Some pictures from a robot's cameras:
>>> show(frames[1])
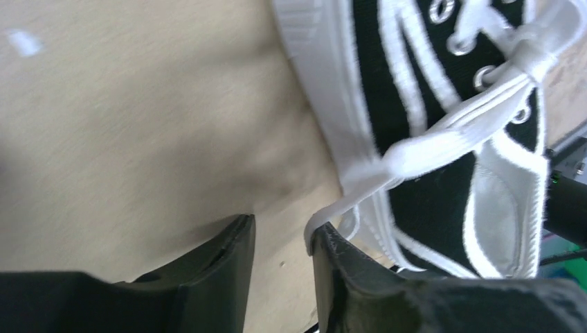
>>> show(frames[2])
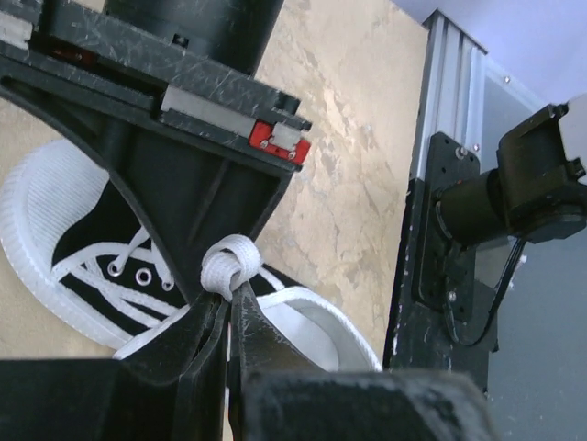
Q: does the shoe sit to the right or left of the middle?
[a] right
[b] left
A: b
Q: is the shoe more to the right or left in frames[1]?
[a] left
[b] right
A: b
